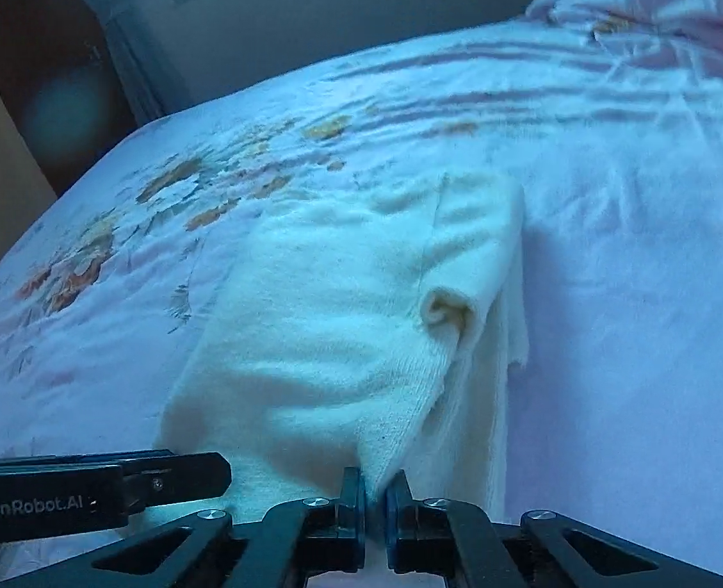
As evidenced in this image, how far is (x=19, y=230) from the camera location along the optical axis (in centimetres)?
217.0

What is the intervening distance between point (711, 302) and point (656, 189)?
0.119m

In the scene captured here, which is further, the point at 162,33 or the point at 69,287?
the point at 162,33

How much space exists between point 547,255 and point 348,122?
15.67 inches

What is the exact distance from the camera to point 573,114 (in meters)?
0.421

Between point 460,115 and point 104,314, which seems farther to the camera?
point 460,115

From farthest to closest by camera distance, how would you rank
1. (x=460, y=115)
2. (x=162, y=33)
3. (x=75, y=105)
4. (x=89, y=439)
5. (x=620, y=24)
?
1. (x=75, y=105)
2. (x=162, y=33)
3. (x=620, y=24)
4. (x=460, y=115)
5. (x=89, y=439)

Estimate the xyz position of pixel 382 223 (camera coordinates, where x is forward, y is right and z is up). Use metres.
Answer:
(0.302, 0.013, 0.045)

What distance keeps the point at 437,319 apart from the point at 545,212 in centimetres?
16.8

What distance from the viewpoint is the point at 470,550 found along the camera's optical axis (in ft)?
0.229

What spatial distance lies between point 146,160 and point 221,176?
1.486 feet

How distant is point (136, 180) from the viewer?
2.632 feet

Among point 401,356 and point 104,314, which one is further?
point 104,314

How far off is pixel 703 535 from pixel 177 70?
2.236 metres

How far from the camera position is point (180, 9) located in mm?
1665

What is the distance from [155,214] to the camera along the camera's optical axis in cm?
57.1

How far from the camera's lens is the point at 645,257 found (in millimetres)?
246

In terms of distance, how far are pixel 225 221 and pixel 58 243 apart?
45.4 cm

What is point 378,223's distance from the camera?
0.304m

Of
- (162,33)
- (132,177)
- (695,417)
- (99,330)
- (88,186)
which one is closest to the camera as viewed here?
(695,417)

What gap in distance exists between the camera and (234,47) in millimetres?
1744

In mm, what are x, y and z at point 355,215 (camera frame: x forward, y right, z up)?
(328, -5, 54)

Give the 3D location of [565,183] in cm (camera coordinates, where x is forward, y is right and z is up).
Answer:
(32.5, 14.8, 8.5)
